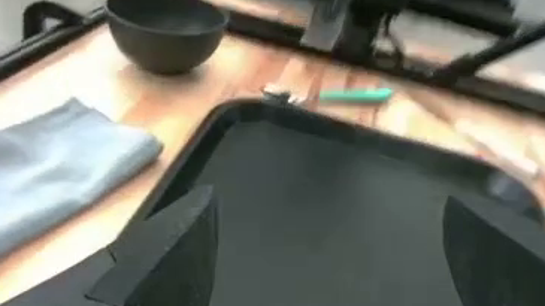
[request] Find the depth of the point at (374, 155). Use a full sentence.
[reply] In this image, the depth of the point at (374, 155) is roughly 46 centimeters.
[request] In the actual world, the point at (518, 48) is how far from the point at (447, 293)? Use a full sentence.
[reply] The estimated distance from the point at (447, 293) to the point at (518, 48) is 48 centimeters.
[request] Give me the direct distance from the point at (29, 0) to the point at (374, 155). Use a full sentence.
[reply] The distance of the point at (29, 0) from the point at (374, 155) is about 256 centimeters.
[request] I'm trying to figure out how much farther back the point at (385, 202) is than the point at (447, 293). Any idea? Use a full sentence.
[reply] The offset in depth of the point at (385, 202) relative to the point at (447, 293) is 7 centimeters.
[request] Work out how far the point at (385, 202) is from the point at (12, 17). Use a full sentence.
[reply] The segment joining the point at (385, 202) and the point at (12, 17) has a length of 246 centimeters.
